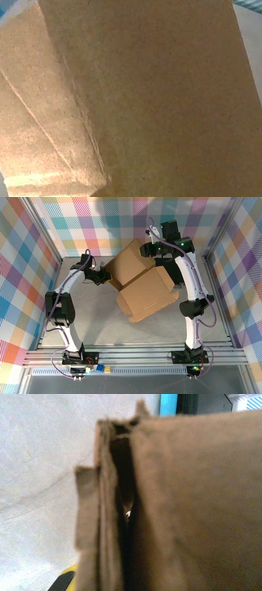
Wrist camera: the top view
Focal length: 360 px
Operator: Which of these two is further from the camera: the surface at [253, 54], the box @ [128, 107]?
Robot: surface at [253, 54]
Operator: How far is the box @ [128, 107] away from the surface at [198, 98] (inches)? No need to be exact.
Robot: 1
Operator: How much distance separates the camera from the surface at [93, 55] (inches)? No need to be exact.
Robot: 3
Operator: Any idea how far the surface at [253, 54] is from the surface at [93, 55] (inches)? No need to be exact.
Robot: 19
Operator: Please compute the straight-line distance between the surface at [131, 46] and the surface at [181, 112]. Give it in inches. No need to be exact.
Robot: 1
